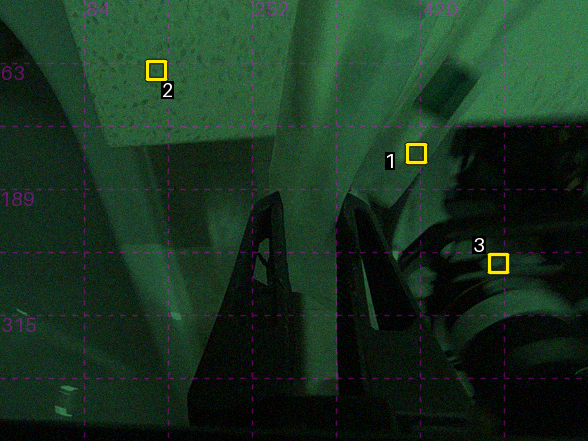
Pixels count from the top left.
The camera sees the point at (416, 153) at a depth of 23.8 centimeters.
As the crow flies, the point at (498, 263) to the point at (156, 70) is 27.5 centimeters.
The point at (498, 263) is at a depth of 30.9 centimeters.
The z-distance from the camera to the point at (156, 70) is 21.9 centimeters.
